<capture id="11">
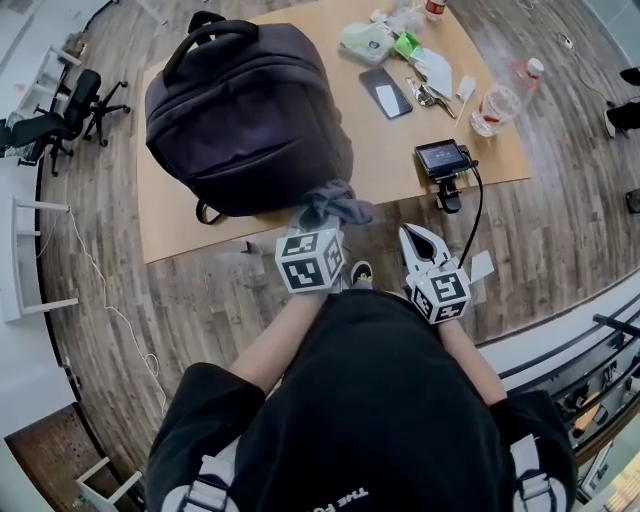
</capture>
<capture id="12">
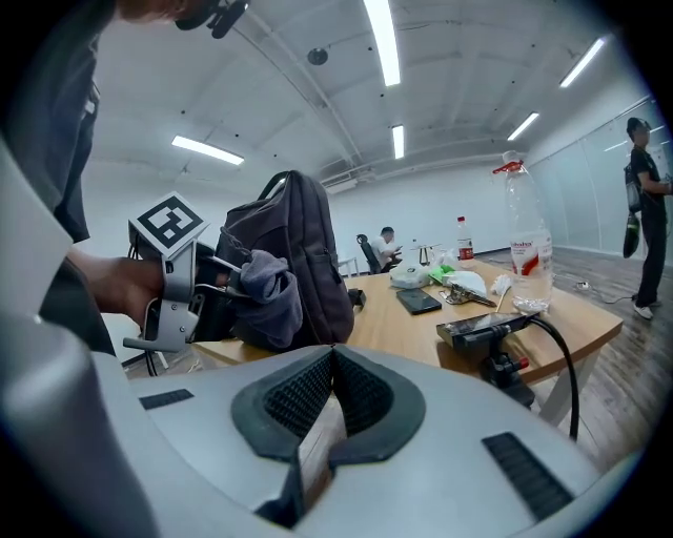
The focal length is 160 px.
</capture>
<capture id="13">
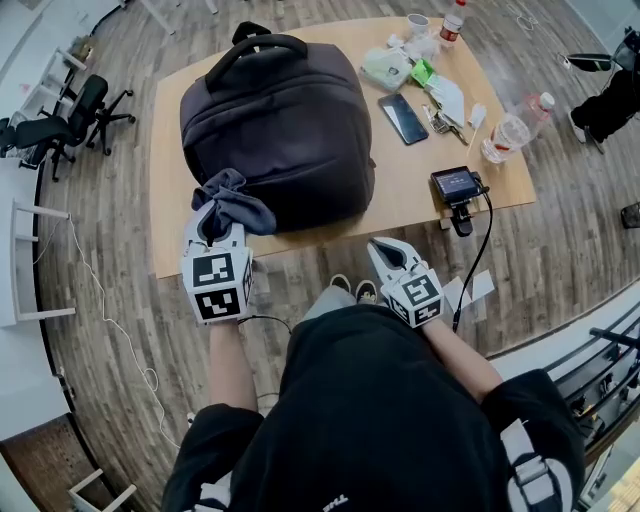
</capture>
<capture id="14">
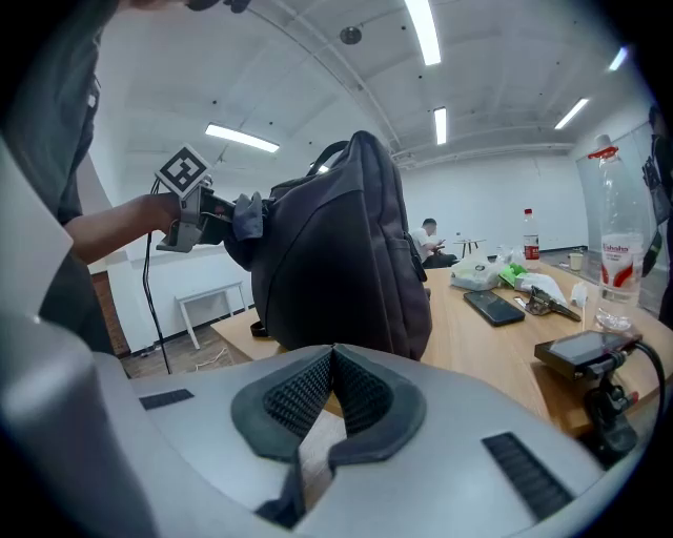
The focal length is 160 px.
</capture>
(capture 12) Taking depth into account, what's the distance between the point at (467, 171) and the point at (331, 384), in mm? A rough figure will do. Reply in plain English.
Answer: Close to 5519 mm.
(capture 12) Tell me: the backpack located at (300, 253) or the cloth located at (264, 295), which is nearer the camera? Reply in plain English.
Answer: The cloth sits closer.
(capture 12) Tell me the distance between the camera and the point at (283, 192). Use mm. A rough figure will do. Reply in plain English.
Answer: I'd say 280 mm.
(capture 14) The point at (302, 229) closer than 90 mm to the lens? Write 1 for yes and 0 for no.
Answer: 0
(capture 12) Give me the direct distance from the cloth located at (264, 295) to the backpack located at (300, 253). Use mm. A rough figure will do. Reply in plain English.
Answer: Estimated: 110 mm.
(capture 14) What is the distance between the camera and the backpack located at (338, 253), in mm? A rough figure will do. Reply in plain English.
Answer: 169 mm, roughly.
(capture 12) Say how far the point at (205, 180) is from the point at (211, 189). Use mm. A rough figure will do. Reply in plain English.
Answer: Looks like 266 mm.
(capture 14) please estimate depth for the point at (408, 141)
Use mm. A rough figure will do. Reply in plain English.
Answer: That's 3298 mm.
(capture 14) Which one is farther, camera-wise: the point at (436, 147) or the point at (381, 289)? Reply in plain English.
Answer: The point at (436, 147), by depth.
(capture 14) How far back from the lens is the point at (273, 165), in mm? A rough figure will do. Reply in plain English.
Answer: Maybe 3449 mm.
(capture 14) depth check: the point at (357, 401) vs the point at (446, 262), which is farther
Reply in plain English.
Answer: Looks like the point at (446, 262).
